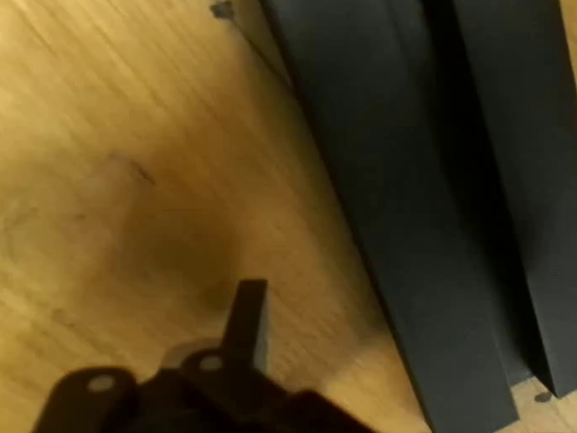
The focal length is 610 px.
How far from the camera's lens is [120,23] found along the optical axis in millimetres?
133

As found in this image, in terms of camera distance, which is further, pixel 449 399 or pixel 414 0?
pixel 449 399

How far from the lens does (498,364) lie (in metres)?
0.178

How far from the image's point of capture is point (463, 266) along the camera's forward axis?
0.528ft

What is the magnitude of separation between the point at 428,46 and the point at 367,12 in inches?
0.70

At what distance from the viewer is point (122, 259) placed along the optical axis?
0.152m

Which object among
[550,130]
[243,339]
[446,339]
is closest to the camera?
[243,339]

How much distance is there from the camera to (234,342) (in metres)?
0.125

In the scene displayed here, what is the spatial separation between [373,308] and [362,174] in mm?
47

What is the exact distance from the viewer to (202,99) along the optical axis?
0.143 metres

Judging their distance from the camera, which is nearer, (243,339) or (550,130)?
(243,339)

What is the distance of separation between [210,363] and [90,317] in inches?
2.18

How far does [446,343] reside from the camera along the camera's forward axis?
169mm

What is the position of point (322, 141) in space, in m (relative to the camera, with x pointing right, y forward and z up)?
(0.008, 0.141, 0.017)

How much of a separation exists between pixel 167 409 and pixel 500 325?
4.24 inches

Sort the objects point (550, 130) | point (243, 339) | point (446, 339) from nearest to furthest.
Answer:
point (243, 339) → point (550, 130) → point (446, 339)

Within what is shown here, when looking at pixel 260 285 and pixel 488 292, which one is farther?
pixel 488 292

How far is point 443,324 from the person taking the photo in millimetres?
166

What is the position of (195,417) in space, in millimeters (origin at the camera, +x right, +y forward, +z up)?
(-17, 111, -36)

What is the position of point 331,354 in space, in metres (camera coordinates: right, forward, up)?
(0.012, 0.176, -0.040)

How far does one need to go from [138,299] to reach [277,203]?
43 millimetres

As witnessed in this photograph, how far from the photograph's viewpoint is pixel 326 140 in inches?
5.54

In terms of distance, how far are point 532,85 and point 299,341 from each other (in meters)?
0.091
